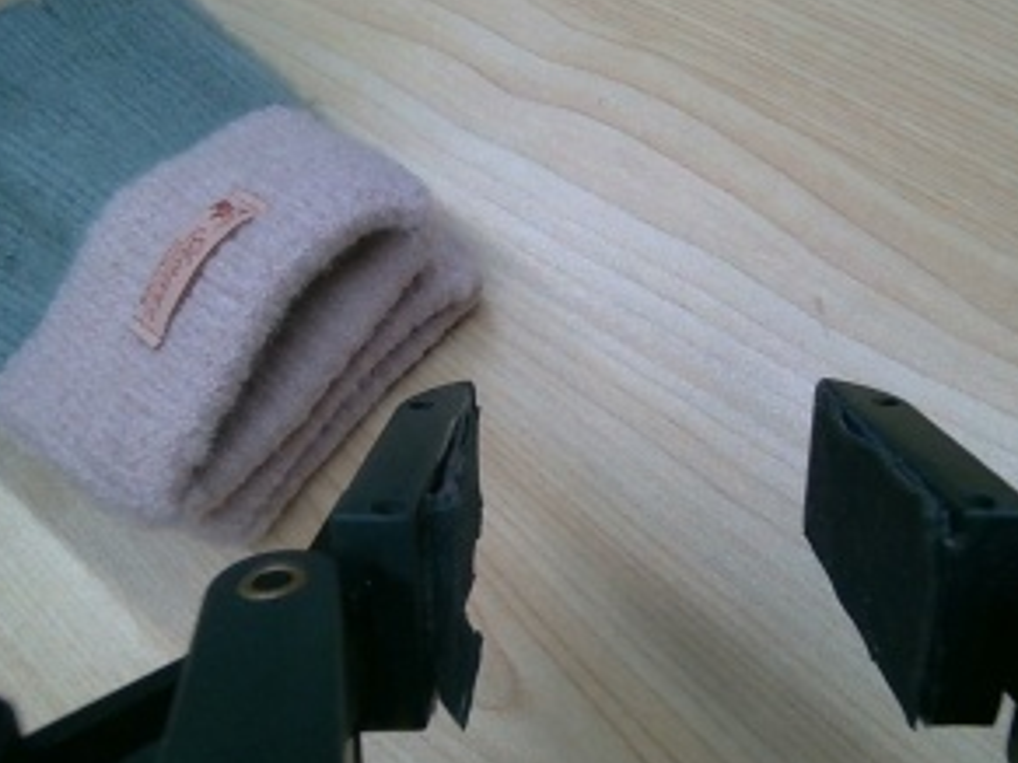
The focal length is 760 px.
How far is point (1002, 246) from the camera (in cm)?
17.0
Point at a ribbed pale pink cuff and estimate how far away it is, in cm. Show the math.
Location: (190, 425)
Edges: (77, 482), (380, 156)
Size in the image = √((380 − 77)² + (482 − 156)²) = 445 px
Real size ≈ 7.8 cm
Depth = focal length × real size / size in the image = 760 × 7.8 / 445 = 13.3 cm
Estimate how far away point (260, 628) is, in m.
0.06
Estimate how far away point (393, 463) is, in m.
0.08
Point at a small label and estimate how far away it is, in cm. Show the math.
Location: (239, 208)
Edges: (137, 331), (243, 192)
Size in the image = √((243 − 137)² + (331 − 192)²) = 175 px
Real size ≈ 3.1 cm
Depth = focal length × real size / size in the image = 760 × 3.1 / 175 = 13.5 cm
